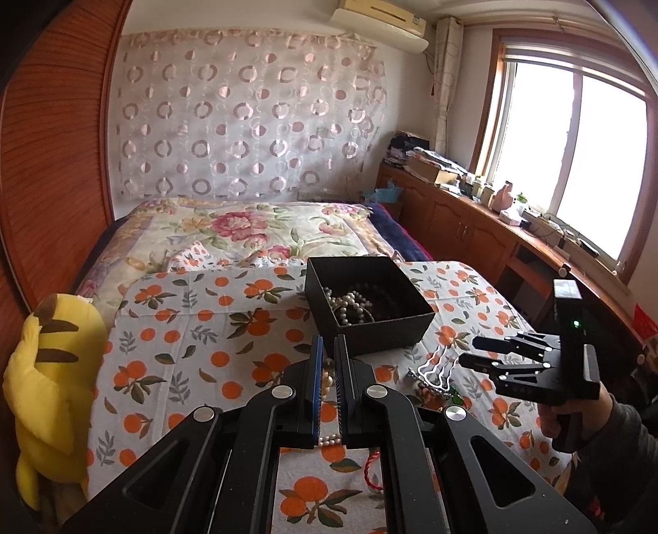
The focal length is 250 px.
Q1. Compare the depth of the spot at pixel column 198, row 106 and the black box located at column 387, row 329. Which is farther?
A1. the spot at pixel column 198, row 106

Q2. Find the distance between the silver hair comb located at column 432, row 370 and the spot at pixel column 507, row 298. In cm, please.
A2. 157.8 cm

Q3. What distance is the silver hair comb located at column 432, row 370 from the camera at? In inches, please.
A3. 11.1 in

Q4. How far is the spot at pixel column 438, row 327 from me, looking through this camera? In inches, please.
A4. 13.7 in

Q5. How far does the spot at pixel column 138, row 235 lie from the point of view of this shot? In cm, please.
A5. 81.2 cm

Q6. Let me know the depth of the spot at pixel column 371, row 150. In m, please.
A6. 2.094 m

